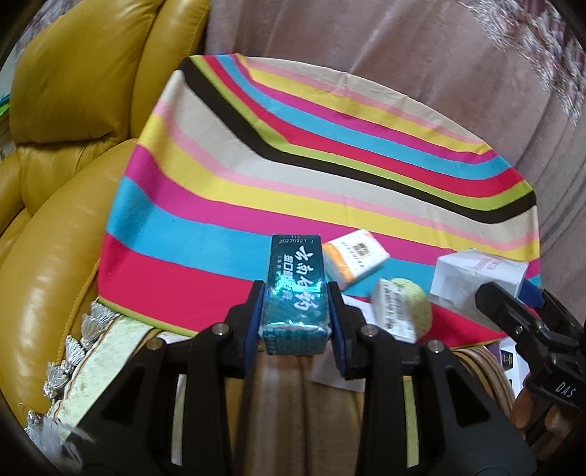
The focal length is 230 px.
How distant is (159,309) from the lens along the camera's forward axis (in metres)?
0.176

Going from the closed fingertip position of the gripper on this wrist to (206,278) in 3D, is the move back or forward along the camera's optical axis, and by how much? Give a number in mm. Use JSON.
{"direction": "forward", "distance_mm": 81}

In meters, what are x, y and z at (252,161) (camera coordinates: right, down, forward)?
(-0.072, -0.113, 0.357)

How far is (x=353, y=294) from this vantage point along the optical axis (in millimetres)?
234

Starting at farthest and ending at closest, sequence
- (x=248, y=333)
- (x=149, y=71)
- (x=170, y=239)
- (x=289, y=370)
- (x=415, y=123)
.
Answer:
(x=415, y=123) → (x=149, y=71) → (x=170, y=239) → (x=289, y=370) → (x=248, y=333)

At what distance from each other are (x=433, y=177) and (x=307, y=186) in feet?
1.244

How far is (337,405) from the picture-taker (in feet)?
0.375

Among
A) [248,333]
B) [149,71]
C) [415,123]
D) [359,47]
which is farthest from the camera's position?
[415,123]

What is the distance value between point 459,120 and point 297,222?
666mm

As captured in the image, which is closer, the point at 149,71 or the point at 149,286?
the point at 149,286

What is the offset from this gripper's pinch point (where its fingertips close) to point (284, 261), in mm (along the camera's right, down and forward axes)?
(-5, -18, -14)

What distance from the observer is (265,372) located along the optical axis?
133mm

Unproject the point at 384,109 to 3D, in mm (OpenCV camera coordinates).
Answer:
(245, -331, 520)

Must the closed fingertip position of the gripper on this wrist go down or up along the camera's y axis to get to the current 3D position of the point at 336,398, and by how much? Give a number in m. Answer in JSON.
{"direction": "down", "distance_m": 0.080}

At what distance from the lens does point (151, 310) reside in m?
0.173

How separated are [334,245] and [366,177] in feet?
0.757

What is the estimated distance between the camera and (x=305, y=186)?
1.146 feet

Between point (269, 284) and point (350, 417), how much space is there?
10.9 centimetres

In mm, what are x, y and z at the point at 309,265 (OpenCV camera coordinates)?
(7, 18, 113)

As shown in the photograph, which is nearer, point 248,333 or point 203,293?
point 248,333

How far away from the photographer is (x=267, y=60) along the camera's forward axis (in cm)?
46.1

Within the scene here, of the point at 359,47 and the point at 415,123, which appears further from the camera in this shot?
the point at 415,123

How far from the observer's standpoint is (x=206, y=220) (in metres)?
0.261

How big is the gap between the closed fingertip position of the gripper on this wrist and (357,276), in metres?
0.110

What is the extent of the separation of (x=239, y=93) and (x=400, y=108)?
43.8 centimetres

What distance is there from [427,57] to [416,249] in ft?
1.768

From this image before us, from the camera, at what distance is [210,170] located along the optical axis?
11.88 inches
